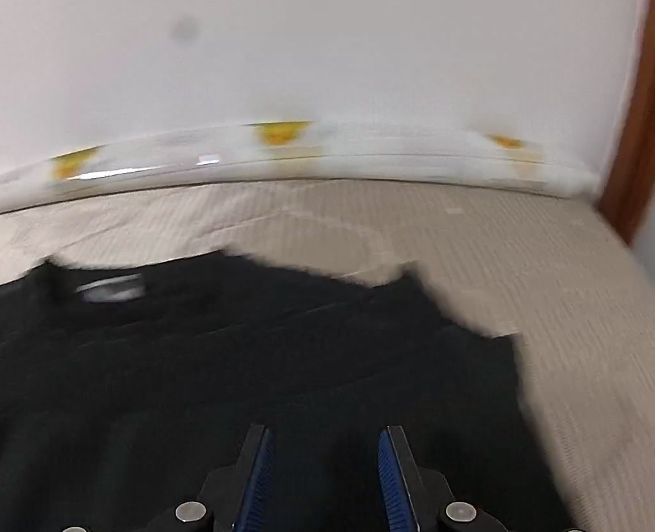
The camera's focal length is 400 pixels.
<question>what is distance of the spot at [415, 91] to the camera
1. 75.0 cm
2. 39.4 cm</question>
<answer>2</answer>
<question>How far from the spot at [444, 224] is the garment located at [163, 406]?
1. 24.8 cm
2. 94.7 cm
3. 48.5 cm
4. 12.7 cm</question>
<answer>1</answer>
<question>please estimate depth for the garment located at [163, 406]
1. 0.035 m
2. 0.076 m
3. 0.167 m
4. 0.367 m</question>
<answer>3</answer>
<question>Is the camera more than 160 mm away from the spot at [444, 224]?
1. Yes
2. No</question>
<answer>1</answer>
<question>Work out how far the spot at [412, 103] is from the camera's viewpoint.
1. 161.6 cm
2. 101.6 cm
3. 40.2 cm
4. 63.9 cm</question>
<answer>3</answer>
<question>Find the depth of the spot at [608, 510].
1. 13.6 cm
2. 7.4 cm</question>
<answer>1</answer>
